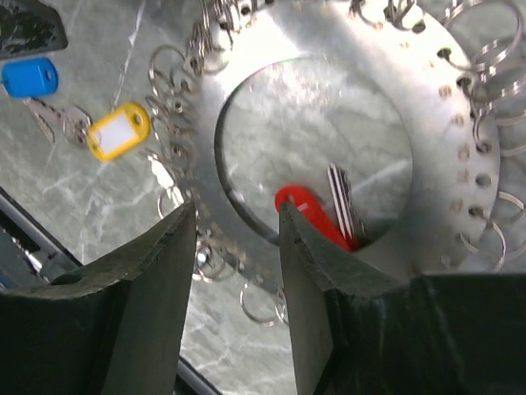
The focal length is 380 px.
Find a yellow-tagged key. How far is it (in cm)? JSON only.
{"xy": [118, 133], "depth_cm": 20.5}
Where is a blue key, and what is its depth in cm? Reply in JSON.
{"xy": [30, 78], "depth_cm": 22.3}
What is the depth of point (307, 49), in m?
0.146
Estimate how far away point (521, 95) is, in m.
0.118
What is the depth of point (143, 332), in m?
0.079
